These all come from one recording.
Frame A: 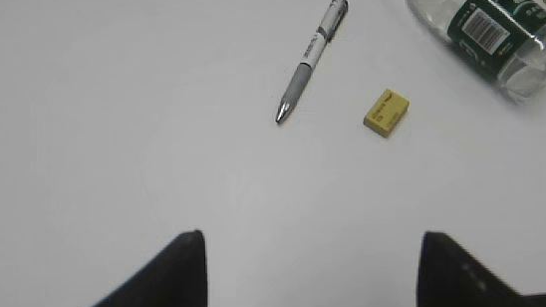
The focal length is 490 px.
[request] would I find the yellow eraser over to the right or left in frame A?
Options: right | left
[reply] right
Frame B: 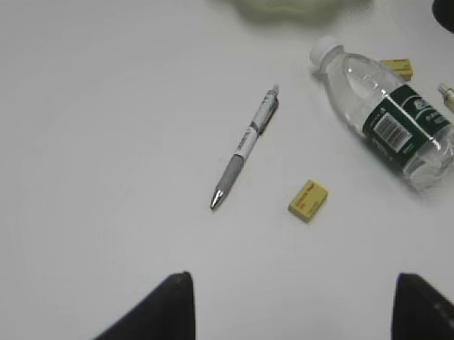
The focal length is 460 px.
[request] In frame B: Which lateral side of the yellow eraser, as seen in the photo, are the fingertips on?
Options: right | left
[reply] left
